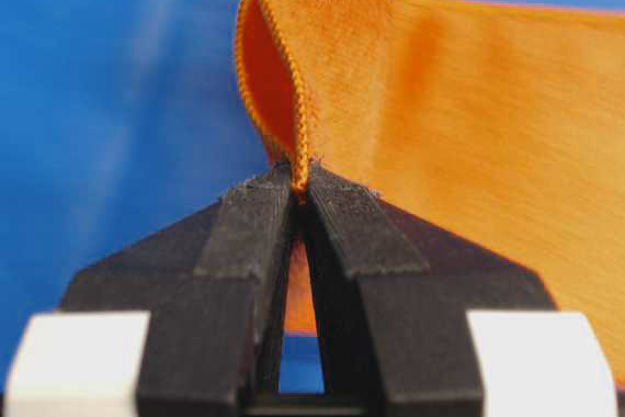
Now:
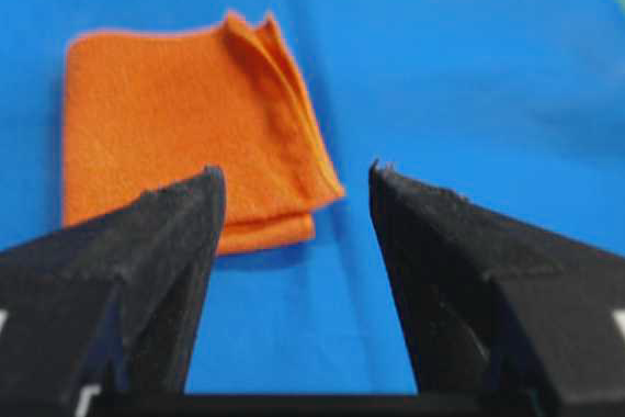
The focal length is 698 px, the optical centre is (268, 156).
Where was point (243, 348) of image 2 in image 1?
out of view
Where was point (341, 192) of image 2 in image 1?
out of view
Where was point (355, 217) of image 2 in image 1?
out of view
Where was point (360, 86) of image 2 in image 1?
out of view
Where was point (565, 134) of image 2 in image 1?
out of view
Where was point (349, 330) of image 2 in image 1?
out of view
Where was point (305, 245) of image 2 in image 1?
out of view
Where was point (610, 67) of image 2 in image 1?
out of view
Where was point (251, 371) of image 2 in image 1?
out of view
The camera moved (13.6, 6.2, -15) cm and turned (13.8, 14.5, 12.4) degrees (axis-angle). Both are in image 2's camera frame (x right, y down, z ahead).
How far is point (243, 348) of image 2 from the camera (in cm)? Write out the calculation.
Same point in image 1: out of view, so can't triangulate
Estimated depth ≈ 35.0 cm
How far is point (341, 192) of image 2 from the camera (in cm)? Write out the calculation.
Same point in image 1: out of view, so can't triangulate
Estimated depth ≈ 39.4 cm
